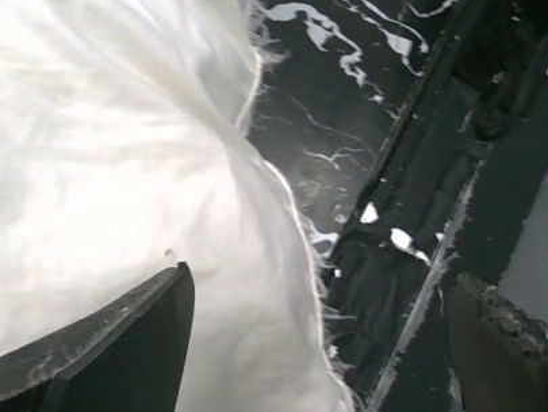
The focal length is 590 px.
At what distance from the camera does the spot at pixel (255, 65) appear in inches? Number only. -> 8.8
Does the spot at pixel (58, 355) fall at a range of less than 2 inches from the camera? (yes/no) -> No
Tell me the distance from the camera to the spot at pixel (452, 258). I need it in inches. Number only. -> 16.0
